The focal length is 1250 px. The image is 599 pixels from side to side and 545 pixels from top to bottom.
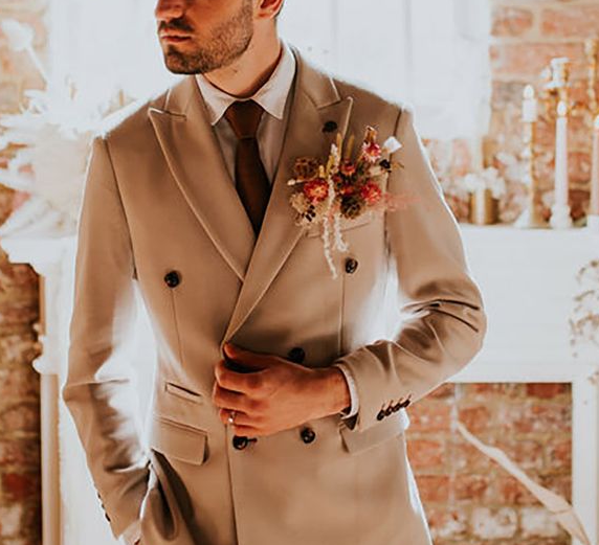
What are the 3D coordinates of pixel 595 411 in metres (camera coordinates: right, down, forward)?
(0.78, 0.37, 3.32)

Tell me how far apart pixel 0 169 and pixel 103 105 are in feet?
1.00

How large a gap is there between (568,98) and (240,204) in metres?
1.51

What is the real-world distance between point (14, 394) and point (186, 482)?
4.58ft

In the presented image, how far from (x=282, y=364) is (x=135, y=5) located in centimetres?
166

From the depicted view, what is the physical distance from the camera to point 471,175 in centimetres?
323

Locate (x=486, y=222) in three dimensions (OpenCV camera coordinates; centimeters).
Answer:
(48, -13, 324)

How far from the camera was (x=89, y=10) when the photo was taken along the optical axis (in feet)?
10.7

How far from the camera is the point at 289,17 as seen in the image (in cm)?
332

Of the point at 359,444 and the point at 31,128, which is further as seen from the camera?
the point at 31,128

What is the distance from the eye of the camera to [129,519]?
201cm

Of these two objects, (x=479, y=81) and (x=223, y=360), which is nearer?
(x=223, y=360)

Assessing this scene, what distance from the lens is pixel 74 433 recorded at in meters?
3.15

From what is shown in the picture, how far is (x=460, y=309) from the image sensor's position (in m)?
2.03

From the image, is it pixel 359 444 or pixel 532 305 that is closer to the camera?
pixel 359 444

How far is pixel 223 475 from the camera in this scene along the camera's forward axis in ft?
6.55

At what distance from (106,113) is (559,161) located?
116cm

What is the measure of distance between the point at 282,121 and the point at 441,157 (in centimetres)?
132

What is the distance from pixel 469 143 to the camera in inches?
130

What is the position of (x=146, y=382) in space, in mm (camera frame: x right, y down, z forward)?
(-397, 285, 3223)

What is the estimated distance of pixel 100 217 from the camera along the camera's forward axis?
6.68ft
